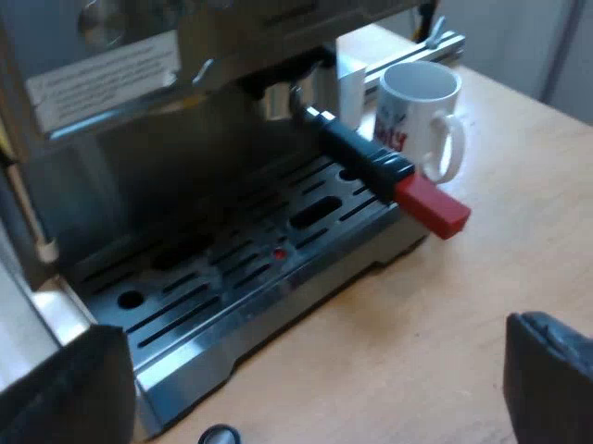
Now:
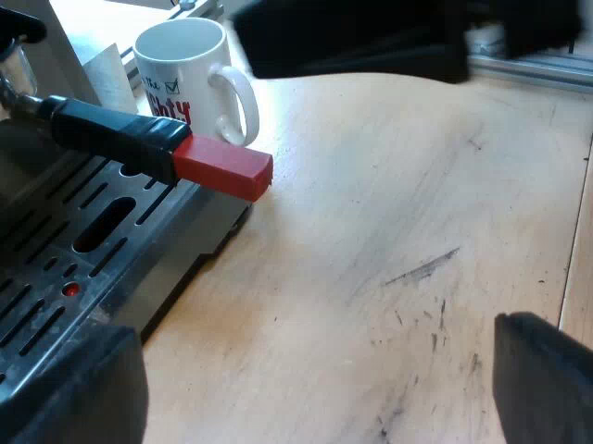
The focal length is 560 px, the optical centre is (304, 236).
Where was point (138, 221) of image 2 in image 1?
[340, 219]
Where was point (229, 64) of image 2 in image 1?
[452, 112]
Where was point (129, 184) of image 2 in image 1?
[342, 187]
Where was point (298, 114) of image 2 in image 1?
[496, 170]
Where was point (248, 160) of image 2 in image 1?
[451, 208]
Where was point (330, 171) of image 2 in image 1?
[507, 230]
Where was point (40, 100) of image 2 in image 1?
[315, 113]
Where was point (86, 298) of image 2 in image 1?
[288, 263]
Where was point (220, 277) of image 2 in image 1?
[383, 284]
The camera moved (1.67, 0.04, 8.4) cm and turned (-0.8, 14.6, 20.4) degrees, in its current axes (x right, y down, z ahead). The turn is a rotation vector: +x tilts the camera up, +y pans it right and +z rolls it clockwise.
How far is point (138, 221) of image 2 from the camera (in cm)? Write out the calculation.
Match in image 1: (340, 219)
Lens distortion: small
Corrected for the turn = (340, 219) rotated by (0.8, -14.6, -20.4) degrees = (189, 225)
Shift in x = 189 − 138 = 51 px
Pixels from centre = 189 − 304 = -115 px
Depth = (focal length × move right − pixels from centre × move ahead) / shift = (560 × 1.67 − (-115) × 8.4) / 51 = (935.2 − (-966)) / 51 = 1901.2 / 51 = 37.3 cm
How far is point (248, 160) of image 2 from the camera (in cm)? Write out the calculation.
Match in image 1: (451, 208)
Lens distortion: small
Corrected for the turn = (451, 208) rotated by (0.8, -14.6, -20.4) degrees = (288, 178)
Shift in x = 288 − 248 = 40 px
Pixels from centre = 288 − 304 = -16 px
Depth = (focal length × move right − pixels from centre × move ahead) / shift = (560 × 1.67 − (-16) × 8.4) / 40 = (935.2 − (-134.4)) / 40 = 1069.6 / 40 = 26.7 cm
